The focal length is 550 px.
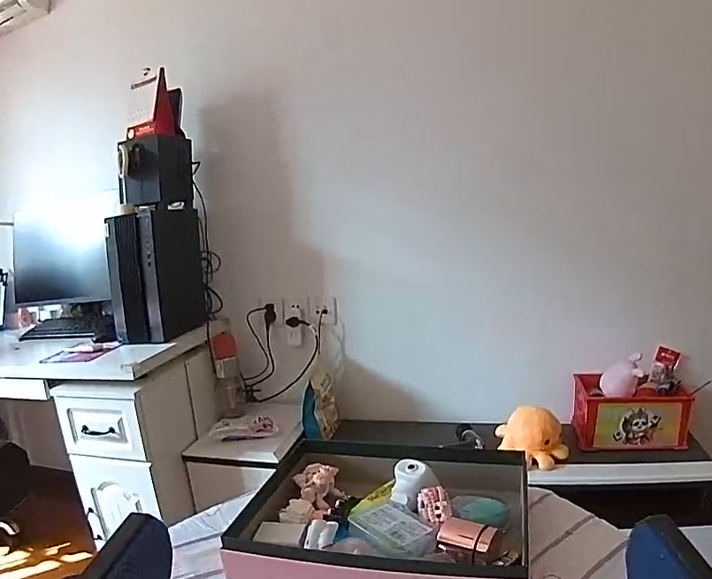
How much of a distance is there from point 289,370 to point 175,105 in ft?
3.004

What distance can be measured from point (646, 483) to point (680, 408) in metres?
0.270

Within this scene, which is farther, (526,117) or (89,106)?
(89,106)

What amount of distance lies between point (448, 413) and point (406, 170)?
75.5 centimetres

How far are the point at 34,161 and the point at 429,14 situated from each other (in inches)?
61.98

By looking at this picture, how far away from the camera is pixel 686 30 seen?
4.466 feet

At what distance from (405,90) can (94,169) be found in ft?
3.752

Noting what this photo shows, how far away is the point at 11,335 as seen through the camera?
1798 mm

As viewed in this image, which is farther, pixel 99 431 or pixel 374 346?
pixel 374 346

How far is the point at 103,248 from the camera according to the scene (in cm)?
166.4

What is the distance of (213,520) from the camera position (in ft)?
1.904

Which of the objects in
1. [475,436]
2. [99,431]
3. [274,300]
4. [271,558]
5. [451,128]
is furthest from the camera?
[274,300]

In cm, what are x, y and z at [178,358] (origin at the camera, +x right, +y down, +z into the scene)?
(-50.4, 18.5, 147.8)

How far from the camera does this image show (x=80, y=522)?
69.15 inches

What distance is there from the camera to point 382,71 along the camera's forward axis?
158.5cm

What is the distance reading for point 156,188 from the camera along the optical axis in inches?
57.87

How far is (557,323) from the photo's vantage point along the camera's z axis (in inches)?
61.14

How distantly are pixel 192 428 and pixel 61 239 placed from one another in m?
0.828

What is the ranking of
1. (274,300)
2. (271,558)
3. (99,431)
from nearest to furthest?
(271,558) < (99,431) < (274,300)

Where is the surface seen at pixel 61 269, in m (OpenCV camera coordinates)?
(-1.027, -0.099, 1.710)

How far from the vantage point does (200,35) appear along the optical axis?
169.1 cm

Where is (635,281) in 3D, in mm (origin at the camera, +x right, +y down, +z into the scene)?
(834, -43, 1488)

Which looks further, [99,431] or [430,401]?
[430,401]
